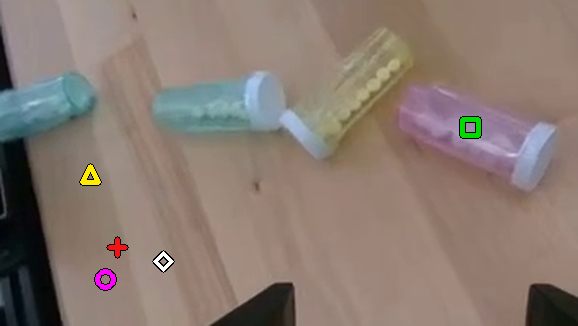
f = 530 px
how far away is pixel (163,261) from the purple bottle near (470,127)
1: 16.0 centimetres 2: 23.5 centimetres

1

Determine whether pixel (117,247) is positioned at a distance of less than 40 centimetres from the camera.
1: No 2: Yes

2

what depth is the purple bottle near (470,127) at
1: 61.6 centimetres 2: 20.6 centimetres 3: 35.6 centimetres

2

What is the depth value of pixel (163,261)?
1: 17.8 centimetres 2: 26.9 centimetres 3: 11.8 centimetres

2

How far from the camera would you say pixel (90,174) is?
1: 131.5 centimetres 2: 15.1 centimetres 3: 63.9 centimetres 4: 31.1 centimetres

4

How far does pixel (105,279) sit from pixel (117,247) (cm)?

1.6 centimetres

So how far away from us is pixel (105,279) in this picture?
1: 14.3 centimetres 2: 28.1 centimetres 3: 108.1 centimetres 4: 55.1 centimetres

2

